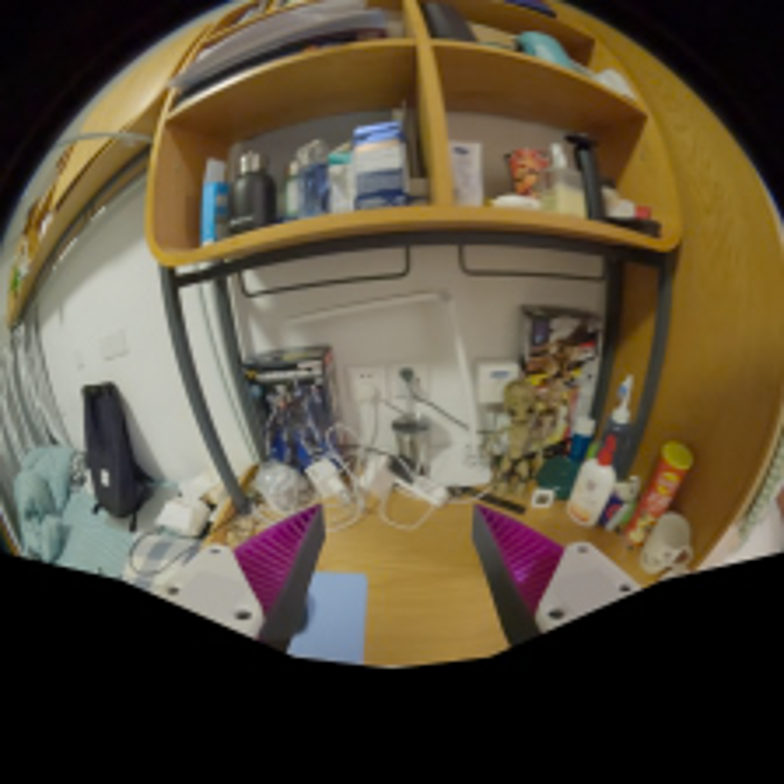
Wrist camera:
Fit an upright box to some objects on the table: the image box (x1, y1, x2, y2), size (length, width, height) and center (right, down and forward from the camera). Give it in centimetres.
- white bottle: [567, 434, 616, 528], [8.7, 2.9, 18.7], [37.5, 18.2, 46.0] cm
- white power strip: [396, 476, 448, 508], [10.0, 3.7, 4.1], [7.0, 21.5, 62.0] cm

